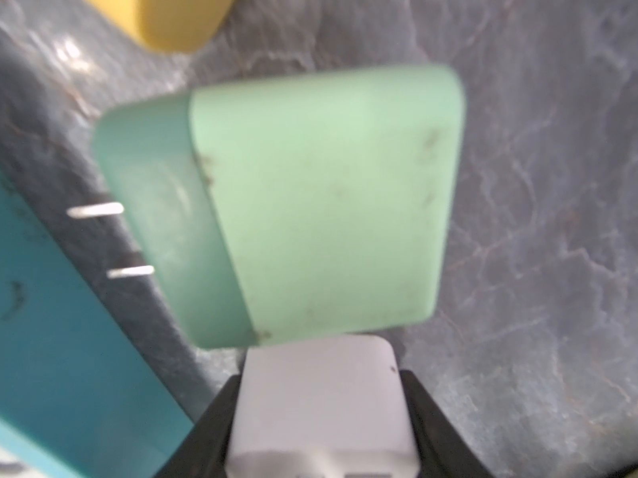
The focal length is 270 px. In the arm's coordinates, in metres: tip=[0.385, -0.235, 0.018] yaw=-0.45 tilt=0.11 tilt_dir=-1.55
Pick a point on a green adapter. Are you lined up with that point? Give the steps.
Green adapter: pixel (283, 185)
Where the gripper would land: (312, 373)
Gap right in the picture ≈ -0.005 m
Gap up in the picture ≈ 0.081 m
Picture right, in the arm's axes = (cos(yaw), sin(yaw)) = (cos(-0.45), sin(-0.45)) = (0.900, -0.435)
Picture up, in the arm's axes = (-sin(yaw), cos(yaw)) = (0.435, 0.900)
Move = gap right × picture right + gap up × picture up = -0.005 × (0.900, -0.435) + 0.081 × (0.435, 0.900) = (0.031, 0.075) m
New position = tip + move = (0.385, -0.235) + (0.031, 0.075) = (0.416, -0.160) m
Distance to move = √(0.031² + 0.075²) = 0.081 m
Lined up (within 0.02 m)? 0.081 ≥ 0.02, so no
